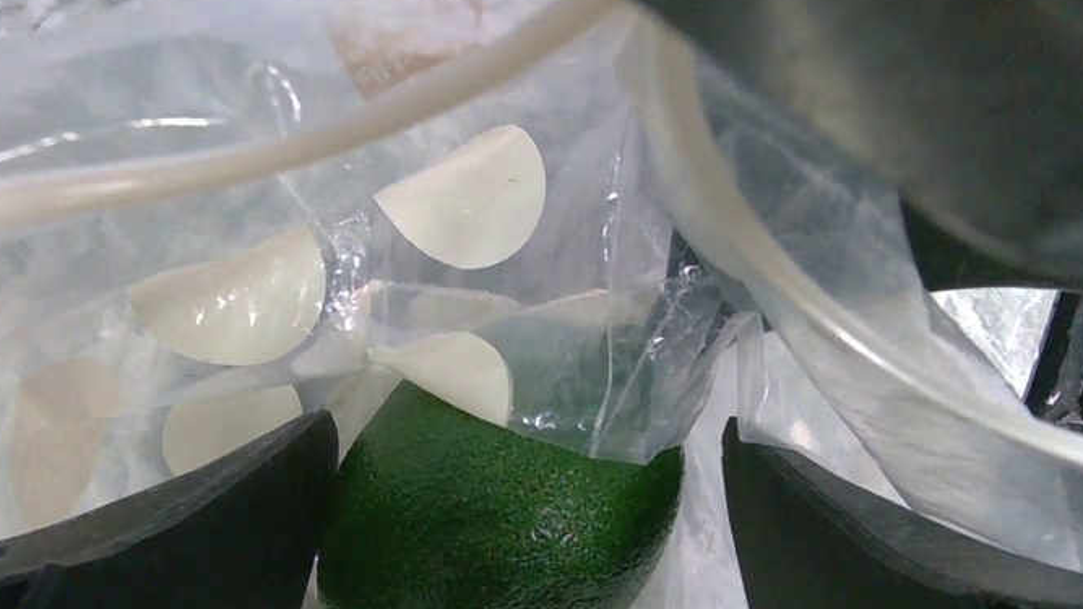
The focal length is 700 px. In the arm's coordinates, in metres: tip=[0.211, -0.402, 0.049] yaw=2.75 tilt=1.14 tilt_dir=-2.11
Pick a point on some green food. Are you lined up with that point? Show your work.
Green food: pixel (496, 538)
Spot straight below the gripper: (529, 426)
Offset right in the picture ≈ -0.013 m
Offset up in the picture ≈ -0.021 m
Picture right, in the arm's axes = (cos(yaw), sin(yaw)) = (cos(2.75), sin(2.75)) = (-0.924, 0.382)
Picture up, in the arm's axes = (-sin(yaw), cos(yaw)) = (-0.382, -0.924)
Move = offset right × picture right + offset up × picture up = -0.013 × (-0.924, 0.382) + (-0.021) × (-0.382, -0.924) = (0.020, 0.014) m
New position = tip + move = (0.211, -0.402) + (0.020, 0.014) = (0.231, -0.388) m
Length of the move = √(0.020² + 0.014²) = 0.024 m
Lined up (within 0.02 m)? 0.024 ≥ 0.02, so no
